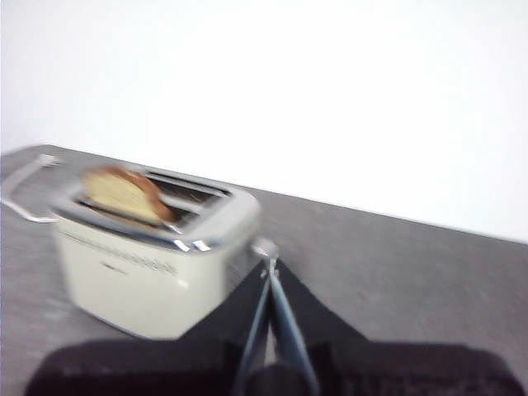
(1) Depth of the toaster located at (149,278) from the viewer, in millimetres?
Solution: 415 millimetres
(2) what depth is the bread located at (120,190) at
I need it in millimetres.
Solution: 419 millimetres
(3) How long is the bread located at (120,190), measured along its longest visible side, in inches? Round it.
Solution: 4 inches
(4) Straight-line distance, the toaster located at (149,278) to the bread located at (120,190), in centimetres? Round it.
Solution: 10 centimetres
